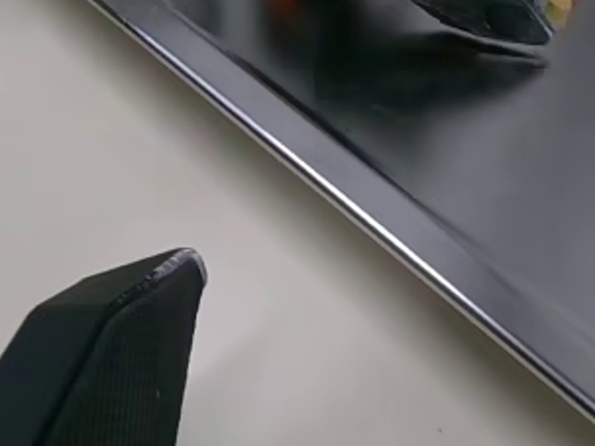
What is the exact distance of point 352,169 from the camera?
166mm

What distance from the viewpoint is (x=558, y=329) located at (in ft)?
0.455

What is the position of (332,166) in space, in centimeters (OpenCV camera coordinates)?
(0.8, -1.2, 16.6)

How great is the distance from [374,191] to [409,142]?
0.048m

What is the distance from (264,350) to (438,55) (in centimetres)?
11.0

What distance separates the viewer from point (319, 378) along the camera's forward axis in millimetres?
162

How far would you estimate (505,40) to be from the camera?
218mm

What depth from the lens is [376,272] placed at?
17.8 cm

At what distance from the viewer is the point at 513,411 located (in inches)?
6.08

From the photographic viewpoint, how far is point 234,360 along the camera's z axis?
6.51 inches

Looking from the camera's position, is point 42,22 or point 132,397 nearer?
point 132,397

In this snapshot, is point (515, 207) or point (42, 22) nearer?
point (515, 207)

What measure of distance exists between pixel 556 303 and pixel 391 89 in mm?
82

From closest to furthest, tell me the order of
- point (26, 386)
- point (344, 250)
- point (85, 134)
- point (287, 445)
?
point (26, 386) → point (287, 445) → point (344, 250) → point (85, 134)

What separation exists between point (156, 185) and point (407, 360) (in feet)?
0.255

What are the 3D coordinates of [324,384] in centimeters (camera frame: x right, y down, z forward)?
(0.6, 3.4, 16.1)

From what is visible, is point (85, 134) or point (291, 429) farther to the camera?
point (85, 134)

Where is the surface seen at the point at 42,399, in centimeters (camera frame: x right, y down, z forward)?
(-2.1, 1.5, 6.7)

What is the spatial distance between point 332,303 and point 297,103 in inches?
2.64

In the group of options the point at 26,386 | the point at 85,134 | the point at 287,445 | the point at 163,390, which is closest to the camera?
the point at 26,386

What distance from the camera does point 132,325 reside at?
81mm

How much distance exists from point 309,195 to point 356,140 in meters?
0.023

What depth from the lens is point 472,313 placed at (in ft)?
0.463
